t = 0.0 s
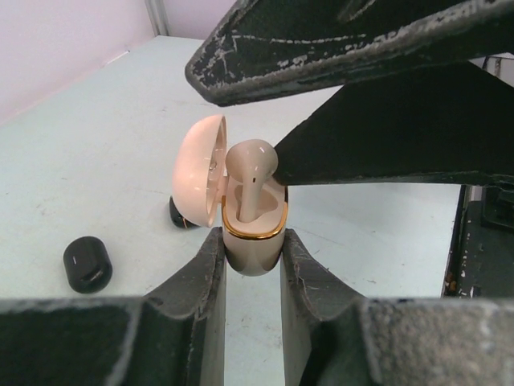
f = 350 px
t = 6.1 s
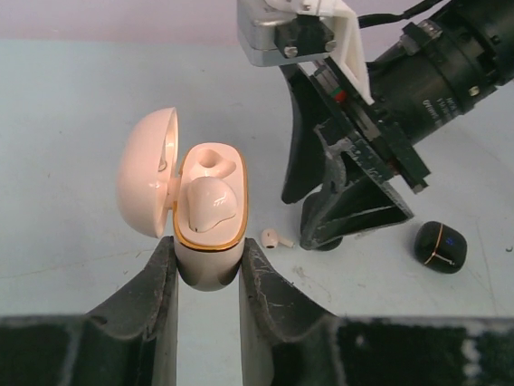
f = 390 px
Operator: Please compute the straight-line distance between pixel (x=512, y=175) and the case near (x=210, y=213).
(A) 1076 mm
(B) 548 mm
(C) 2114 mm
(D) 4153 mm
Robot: B
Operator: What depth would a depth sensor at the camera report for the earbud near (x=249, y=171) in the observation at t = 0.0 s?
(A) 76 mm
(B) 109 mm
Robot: B
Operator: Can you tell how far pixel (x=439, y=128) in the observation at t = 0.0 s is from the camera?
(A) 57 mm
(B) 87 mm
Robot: B
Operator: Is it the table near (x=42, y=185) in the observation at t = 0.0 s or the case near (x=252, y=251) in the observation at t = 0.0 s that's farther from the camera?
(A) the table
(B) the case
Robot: A
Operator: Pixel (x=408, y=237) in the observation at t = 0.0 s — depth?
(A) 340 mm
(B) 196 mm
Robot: A
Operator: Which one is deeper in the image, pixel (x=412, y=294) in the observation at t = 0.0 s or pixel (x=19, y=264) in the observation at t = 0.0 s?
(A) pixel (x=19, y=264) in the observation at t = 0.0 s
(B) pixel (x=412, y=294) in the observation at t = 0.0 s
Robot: A
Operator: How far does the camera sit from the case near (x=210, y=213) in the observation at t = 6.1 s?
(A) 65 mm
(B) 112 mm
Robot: B
